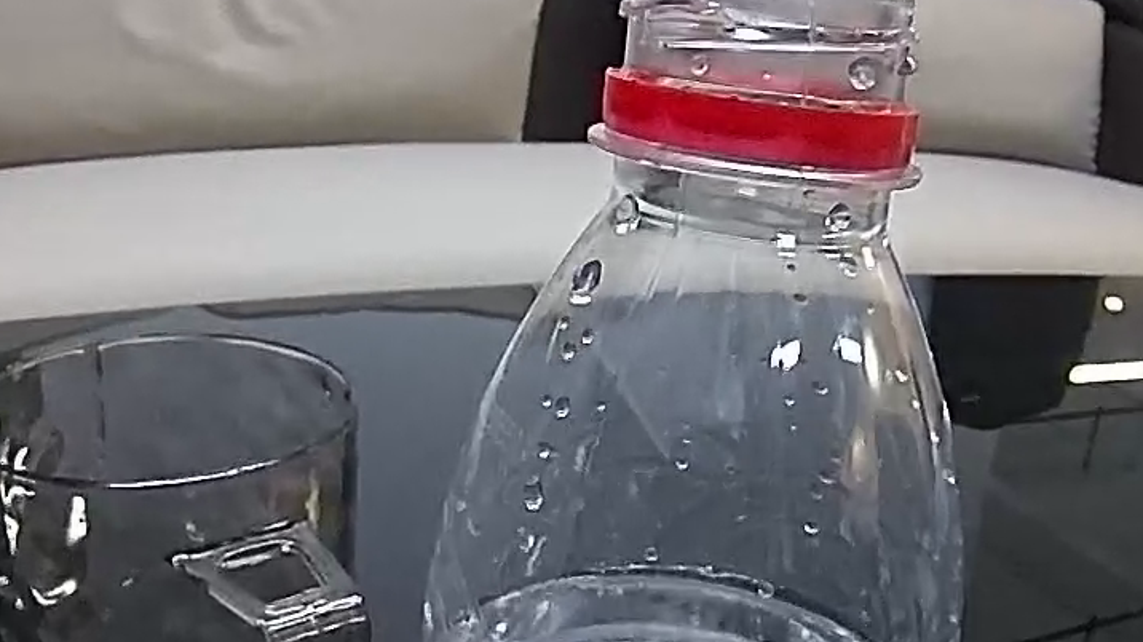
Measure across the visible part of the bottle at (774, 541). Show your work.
Real size ≈ 6.8 cm
Edges: (441, 525), (960, 550)
Size in pixels = √((960 - 441)² + (550 - 525)²) = 520 px
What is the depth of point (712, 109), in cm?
12.9
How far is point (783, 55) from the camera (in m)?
0.127
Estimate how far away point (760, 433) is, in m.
0.137
